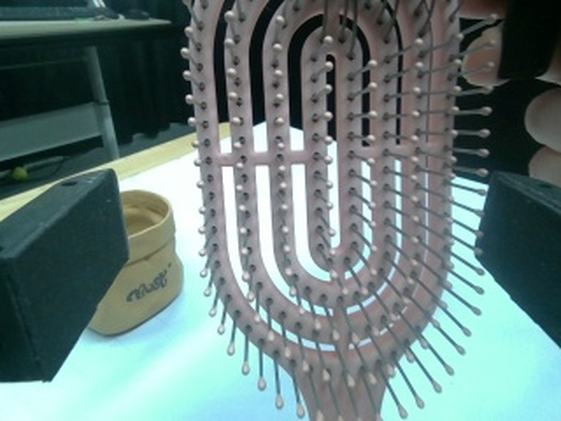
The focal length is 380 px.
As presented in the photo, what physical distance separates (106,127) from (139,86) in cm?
52.4

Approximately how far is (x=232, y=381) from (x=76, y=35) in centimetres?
114.6

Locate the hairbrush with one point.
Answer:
(323, 202)

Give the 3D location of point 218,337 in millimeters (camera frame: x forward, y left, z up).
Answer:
(277, 45, -93)

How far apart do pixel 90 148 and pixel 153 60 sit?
608mm

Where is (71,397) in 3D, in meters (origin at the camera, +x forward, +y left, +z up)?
(0.234, 0.129, -0.115)

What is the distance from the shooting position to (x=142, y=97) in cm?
220.0

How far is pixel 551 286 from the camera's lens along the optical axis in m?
0.075

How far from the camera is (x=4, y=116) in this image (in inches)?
60.44

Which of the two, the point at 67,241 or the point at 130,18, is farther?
the point at 130,18

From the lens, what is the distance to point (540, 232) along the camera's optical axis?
0.076 metres

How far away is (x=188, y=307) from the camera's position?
30.0 cm

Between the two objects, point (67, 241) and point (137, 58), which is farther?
point (137, 58)

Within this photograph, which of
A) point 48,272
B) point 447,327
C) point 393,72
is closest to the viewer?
point 48,272

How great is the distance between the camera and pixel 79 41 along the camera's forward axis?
1074mm

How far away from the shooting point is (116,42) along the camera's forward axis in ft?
3.791

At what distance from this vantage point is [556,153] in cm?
13.5

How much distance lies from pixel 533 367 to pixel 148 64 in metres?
2.295
